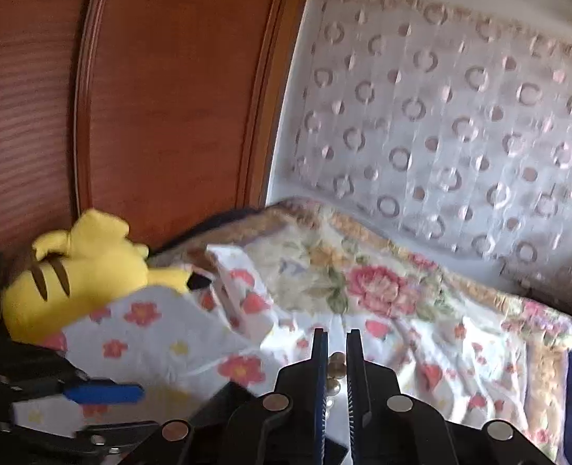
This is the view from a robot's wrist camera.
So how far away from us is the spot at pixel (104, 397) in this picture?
approximately 7 in

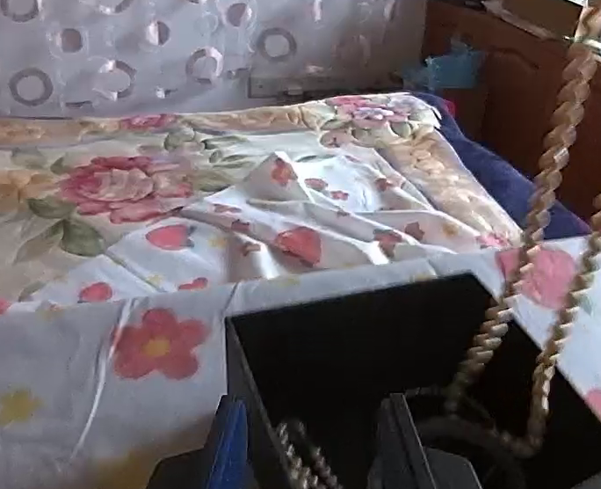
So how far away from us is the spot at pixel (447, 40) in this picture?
approximately 79 in

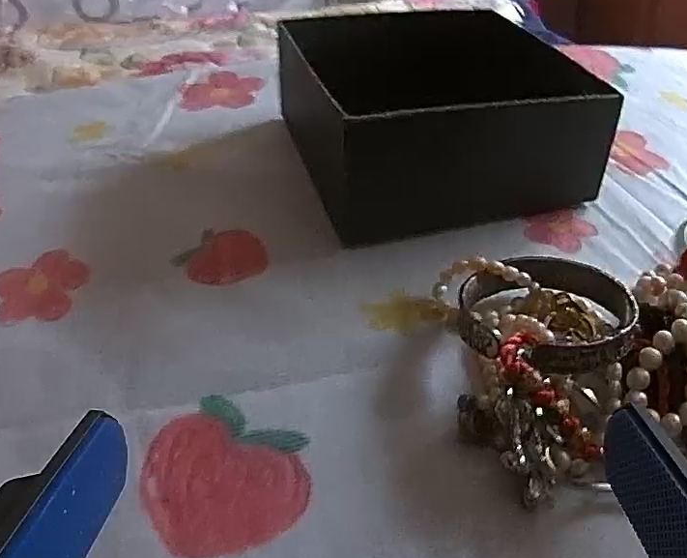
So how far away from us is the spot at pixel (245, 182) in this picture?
approximately 11 in

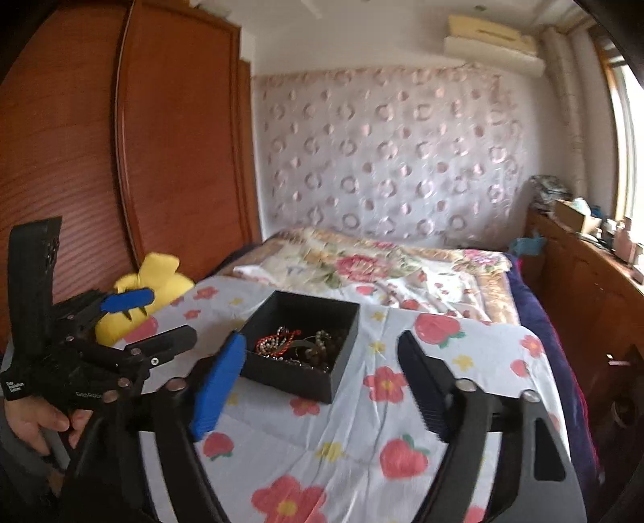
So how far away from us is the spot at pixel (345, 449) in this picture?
approximately 8 in

